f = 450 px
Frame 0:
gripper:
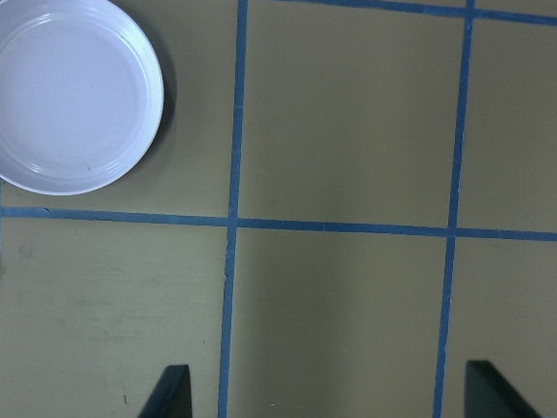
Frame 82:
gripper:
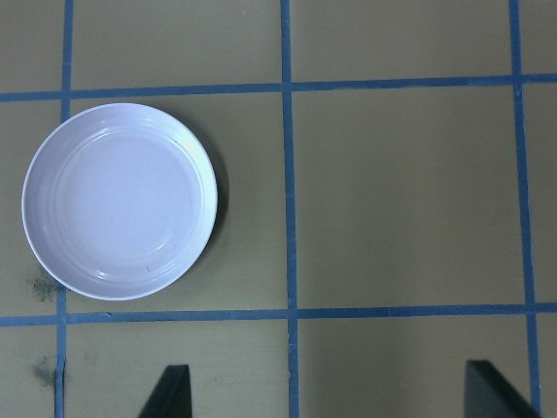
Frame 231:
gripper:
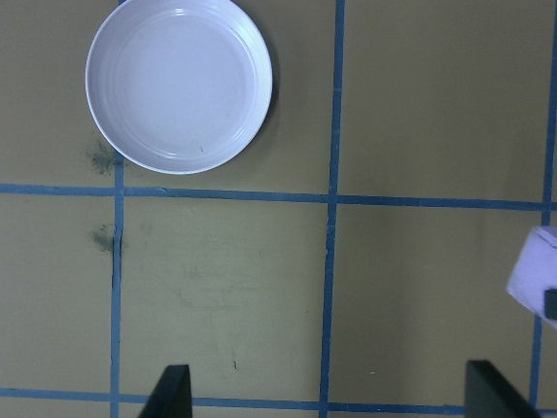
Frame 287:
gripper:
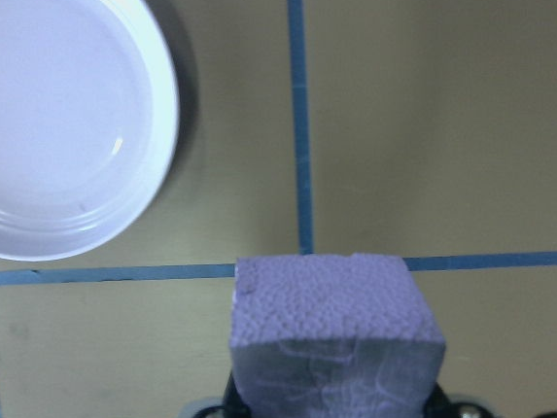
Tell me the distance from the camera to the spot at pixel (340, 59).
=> ~28.0cm.
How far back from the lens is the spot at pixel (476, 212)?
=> ~29.6cm.
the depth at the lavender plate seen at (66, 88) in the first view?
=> ~45.6cm.
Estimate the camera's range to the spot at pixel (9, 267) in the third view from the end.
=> ~47.9cm.
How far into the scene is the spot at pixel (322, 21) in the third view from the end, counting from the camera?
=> ~48.1cm.
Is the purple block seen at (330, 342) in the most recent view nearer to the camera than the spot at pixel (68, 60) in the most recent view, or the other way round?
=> The purple block seen at (330, 342) in the most recent view.
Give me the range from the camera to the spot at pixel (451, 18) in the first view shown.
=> ~47.4cm.
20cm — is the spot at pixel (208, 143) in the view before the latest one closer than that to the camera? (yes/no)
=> No.
